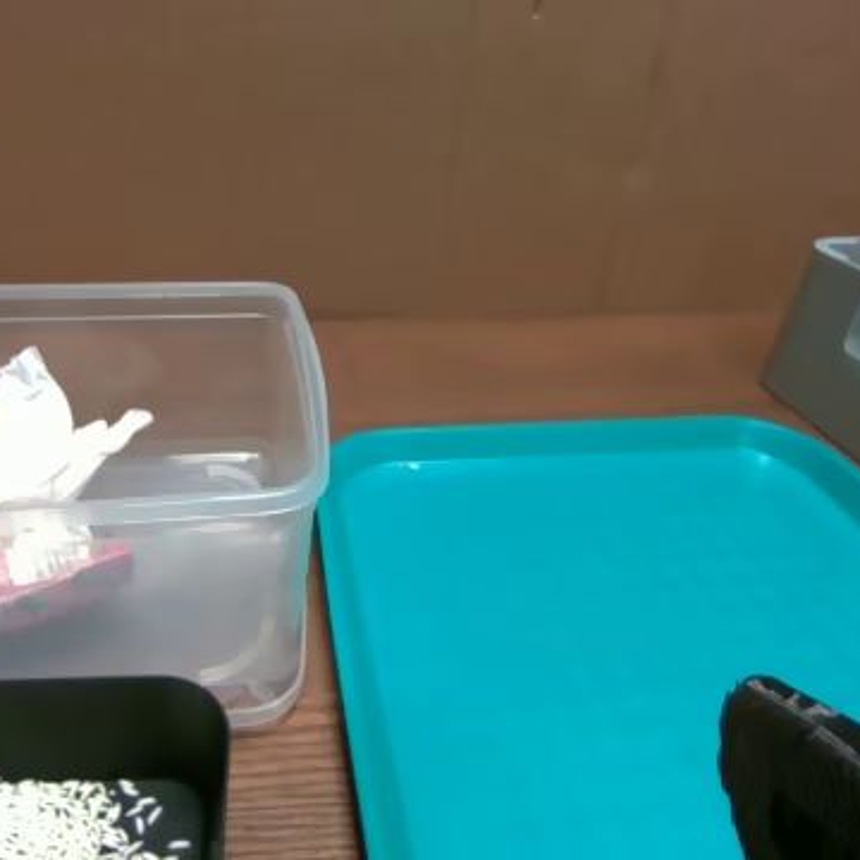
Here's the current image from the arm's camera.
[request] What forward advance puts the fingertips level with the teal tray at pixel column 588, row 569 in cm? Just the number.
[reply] 23.6
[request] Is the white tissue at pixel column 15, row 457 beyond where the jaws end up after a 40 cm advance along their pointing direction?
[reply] no
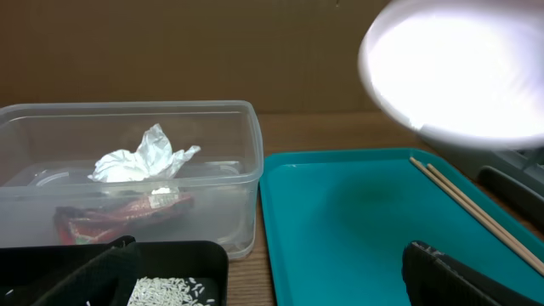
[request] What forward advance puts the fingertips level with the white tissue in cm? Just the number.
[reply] 23.2
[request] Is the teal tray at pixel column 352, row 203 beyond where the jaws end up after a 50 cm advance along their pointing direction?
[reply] no
